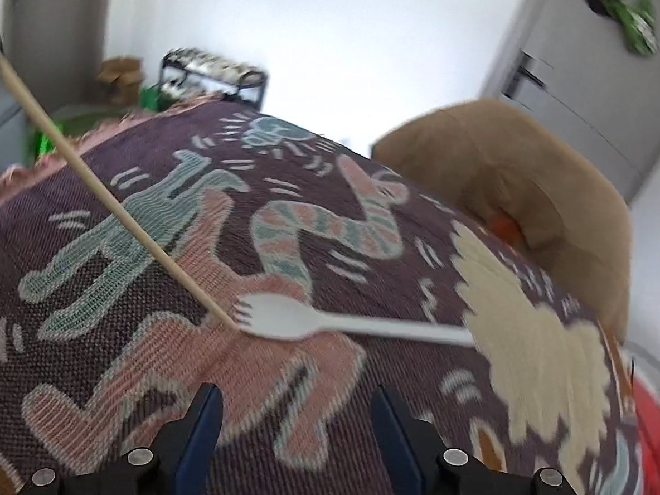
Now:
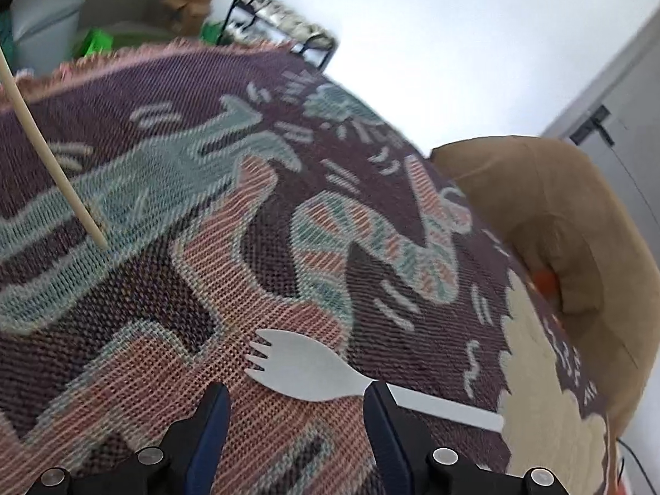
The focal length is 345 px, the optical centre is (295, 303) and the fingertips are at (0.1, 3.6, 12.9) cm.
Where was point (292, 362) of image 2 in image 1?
[270, 315]
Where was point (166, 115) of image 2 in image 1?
[137, 176]
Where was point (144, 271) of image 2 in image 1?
[151, 281]
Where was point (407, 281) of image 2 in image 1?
[353, 247]
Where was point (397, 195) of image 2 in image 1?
[334, 188]
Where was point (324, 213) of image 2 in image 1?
[274, 215]
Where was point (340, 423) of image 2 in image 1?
[318, 353]
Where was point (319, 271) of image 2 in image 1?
[277, 254]
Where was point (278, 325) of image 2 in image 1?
[254, 293]
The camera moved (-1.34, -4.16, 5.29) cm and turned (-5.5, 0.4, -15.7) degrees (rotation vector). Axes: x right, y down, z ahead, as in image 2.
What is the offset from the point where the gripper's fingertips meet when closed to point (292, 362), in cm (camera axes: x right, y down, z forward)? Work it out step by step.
Same point in image 1: (270, 315)
Lens distortion: small
With the camera's turn undone = (270, 315) rotated by (5.5, -0.4, 15.7) degrees = (270, 275)
Disparity in y = 275 - 362 = -87 px
Pixels from centre = 275 - 303 = -28 px
Depth = (focal length · move down - pixels from centre · move ahead) / disparity = (345 · (-4.16) - (-28) · 5.29) / (-87) = (-1435.2 - (-148.12)) / (-87) = -1287.08 / (-87) = 14.8 cm
Right of the camera = (x - centre x) · depth / focal length = (292 - 295) · 14.8 / 345 = -0.1 cm
Down from the camera = (y - centre y) · depth / focal length = (362 - 303) · 14.8 / 345 = 2.5 cm
Offset = (right, down, depth) - fingertips = (-0.1, 2.5, 14.8) - (0.1, 3.6, 12.9) = (-0.2, -1.1, 1.9) cm
Between the fingers? no
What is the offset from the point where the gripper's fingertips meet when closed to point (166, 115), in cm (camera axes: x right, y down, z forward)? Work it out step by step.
Same point in image 1: (137, 176)
Lens distortion: too large to triangulate
Estimated depth ≈ 19.6 cm
Right of the camera ≈ -8.7 cm
Down from the camera ≈ -12.7 cm
Offset = (right, down, depth) - fingertips = (-8.7, -12.7, 19.6) - (0.1, 3.6, 12.9) = (-8.8, -16.3, 6.7) cm
Between the fingers? no
